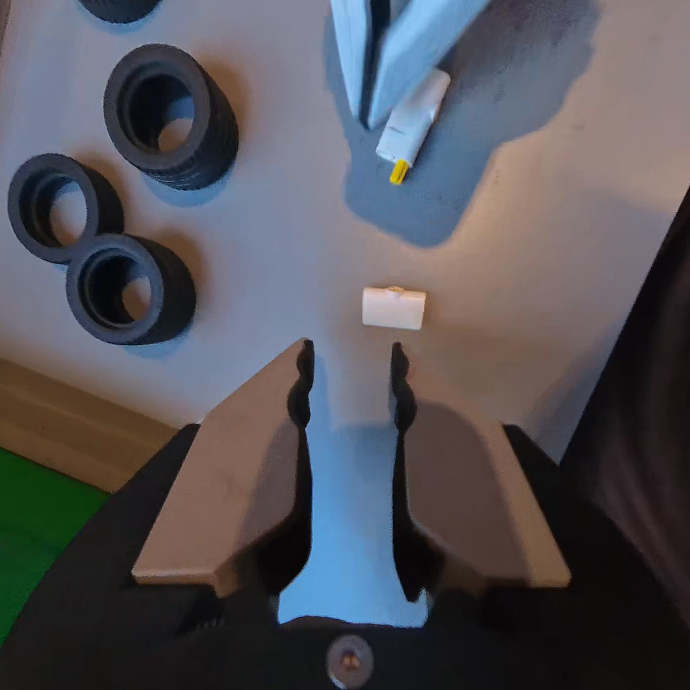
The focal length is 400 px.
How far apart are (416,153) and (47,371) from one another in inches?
7.46

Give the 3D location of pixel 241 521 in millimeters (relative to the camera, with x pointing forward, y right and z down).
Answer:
(69, -18, 32)

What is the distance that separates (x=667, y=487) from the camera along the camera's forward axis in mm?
153

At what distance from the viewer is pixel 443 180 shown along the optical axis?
0.526ft

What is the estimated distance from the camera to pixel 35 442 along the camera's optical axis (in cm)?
19.3

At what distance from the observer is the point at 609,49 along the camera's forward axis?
0.491ft

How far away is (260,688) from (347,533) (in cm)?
13.5

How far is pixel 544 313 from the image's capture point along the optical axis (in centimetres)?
15.5

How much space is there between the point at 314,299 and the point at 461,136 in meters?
0.08

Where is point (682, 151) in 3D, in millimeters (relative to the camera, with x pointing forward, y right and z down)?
(146, 120, -67)

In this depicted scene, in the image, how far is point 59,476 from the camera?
18.7 centimetres

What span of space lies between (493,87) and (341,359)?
4.57 inches

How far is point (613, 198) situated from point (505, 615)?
153mm

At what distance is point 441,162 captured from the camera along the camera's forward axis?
160mm

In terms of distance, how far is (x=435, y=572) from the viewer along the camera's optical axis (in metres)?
0.07

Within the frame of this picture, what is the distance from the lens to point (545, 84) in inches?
6.04

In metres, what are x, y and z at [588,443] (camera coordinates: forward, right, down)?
(0.172, 0.109, 0.045)
